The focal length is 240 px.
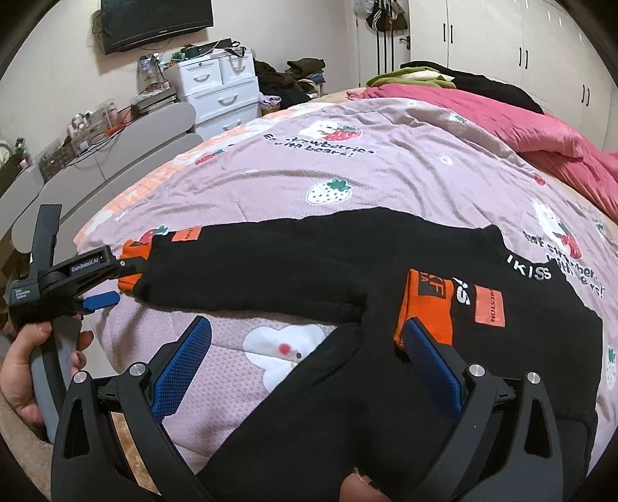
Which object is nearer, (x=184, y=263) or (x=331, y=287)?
(x=331, y=287)

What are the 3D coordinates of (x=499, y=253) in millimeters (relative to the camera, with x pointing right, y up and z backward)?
(257, 1, -240)

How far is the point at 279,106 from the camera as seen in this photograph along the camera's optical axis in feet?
4.80

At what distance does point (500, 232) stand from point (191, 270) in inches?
15.94

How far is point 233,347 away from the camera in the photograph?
19.1cm

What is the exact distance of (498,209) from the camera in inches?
12.29

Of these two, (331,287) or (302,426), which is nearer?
(302,426)

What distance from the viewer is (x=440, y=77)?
740 millimetres

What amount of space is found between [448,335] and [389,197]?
0.22 m

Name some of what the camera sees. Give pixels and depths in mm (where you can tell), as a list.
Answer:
- wall TV [154,19]
- black sweater [347,405]: 146 mm
- grey bench [115,154]: 792 mm
- lilac strawberry-print duvet [386,170]: 382 mm
- crumpled pink quilt [541,128]

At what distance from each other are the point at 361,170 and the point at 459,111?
1.738 ft

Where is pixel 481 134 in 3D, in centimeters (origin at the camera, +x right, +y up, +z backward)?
(48.2, 32.9, -46.2)

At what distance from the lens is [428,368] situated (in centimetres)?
7.9

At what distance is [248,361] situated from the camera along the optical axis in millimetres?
181

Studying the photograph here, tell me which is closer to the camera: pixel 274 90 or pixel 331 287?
pixel 331 287

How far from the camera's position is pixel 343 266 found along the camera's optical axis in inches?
9.04

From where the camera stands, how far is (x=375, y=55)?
2.22 m

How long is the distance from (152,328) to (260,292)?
0.14 metres
